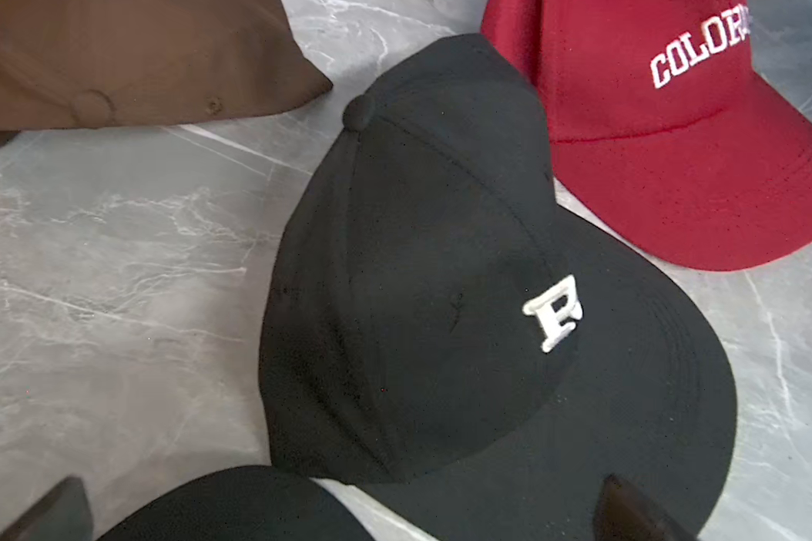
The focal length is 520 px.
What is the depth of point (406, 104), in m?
0.209
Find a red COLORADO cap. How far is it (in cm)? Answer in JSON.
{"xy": [689, 156], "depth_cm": 29.3}
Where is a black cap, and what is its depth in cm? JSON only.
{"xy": [489, 362], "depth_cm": 20.3}
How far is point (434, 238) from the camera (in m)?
0.187
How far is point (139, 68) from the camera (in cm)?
23.9
